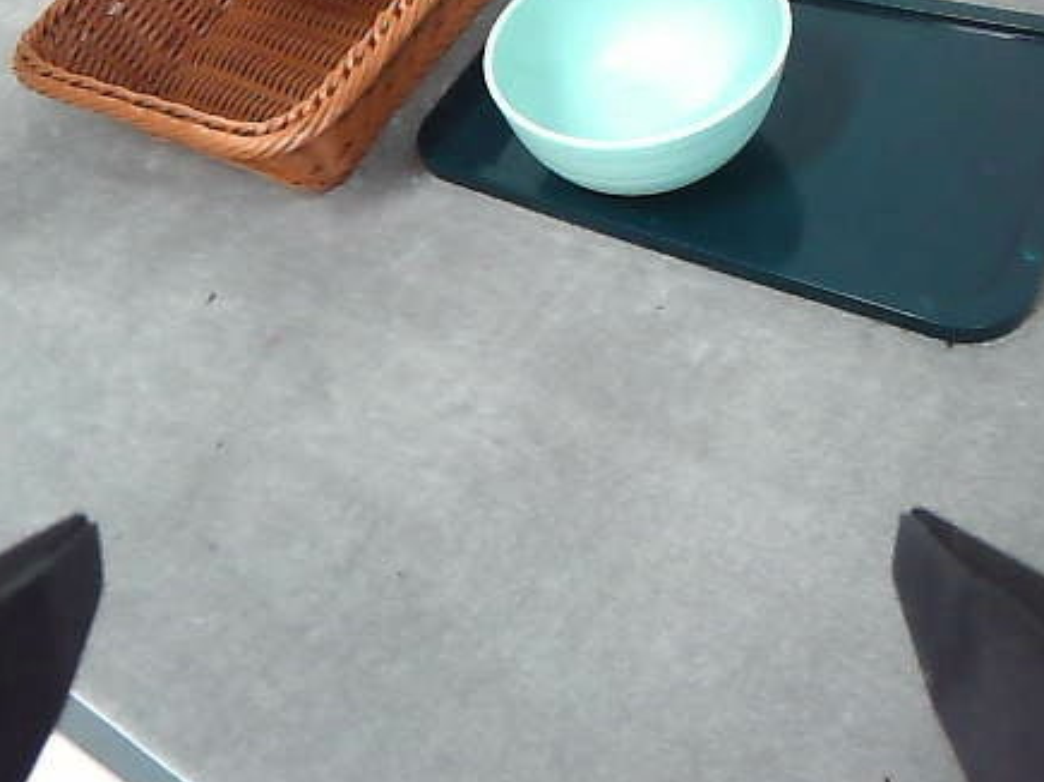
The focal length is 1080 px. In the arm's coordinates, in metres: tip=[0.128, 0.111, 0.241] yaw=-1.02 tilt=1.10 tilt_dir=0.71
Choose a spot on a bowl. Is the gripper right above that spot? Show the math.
Bowl: at (634, 61)
Where the gripper would land: below the picture
Error right in the picture ≈ 0.004 m
Error up in the picture ≈ 0.325 m
Picture right, in the arm's axes = (cos(yaw), sin(yaw)) = (cos(-1.02), sin(-1.02)) = (0.523, -0.852)
Picture up, in the arm's axes = (-sin(yaw), cos(yaw)) = (0.852, 0.523)
Move = error right × picture right + error up × picture up = 0.004 × (0.523, -0.852) + 0.325 × (0.852, 0.523) = (0.279, 0.167) m
Goal = tip + move = (0.128, 0.111) + (0.279, 0.167) = (0.407, 0.278) m
Length of the move = √(0.279² + 0.167²) = 0.325 m
Lined up (within 0.02 m)? 0.325 ≥ 0.02, so no
